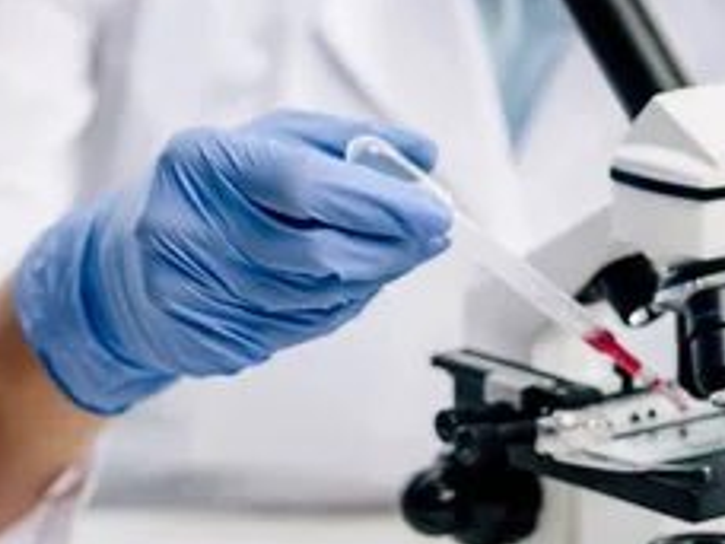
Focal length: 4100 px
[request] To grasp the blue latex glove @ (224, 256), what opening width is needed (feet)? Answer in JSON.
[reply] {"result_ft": 0.3}
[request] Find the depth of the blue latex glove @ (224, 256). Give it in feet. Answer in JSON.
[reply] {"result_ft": 4.7}
